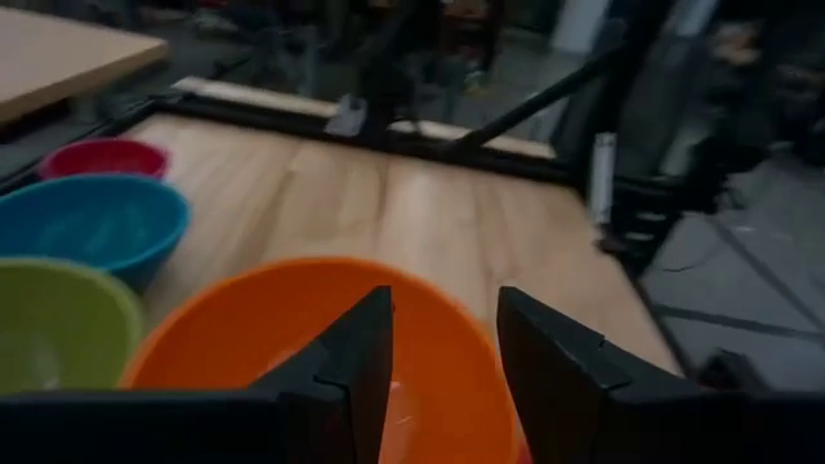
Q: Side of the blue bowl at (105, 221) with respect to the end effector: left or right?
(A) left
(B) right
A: (A)
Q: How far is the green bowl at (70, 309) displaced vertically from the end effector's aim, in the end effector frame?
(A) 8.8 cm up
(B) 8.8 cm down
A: (B)
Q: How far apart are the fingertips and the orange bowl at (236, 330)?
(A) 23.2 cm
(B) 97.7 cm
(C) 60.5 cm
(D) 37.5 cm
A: (A)
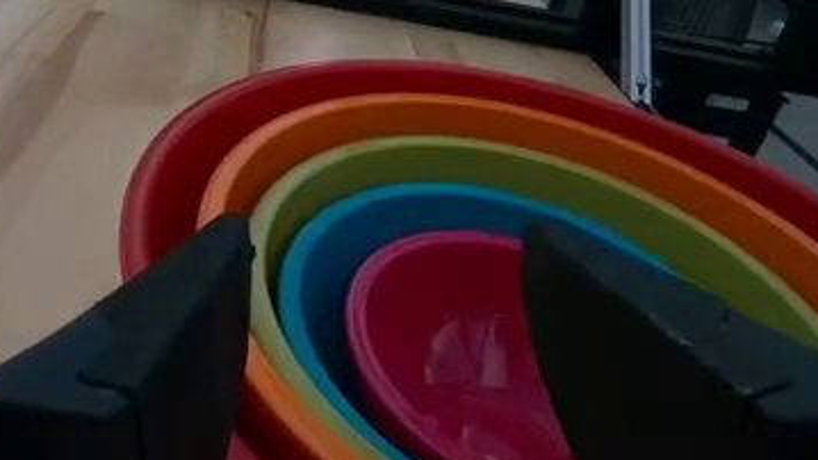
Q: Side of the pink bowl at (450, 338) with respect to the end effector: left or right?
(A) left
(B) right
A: (B)
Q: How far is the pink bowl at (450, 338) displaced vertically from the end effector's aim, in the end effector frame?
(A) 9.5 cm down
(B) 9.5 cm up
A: (A)
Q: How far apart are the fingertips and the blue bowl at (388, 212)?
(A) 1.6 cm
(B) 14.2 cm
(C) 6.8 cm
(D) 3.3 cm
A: (B)
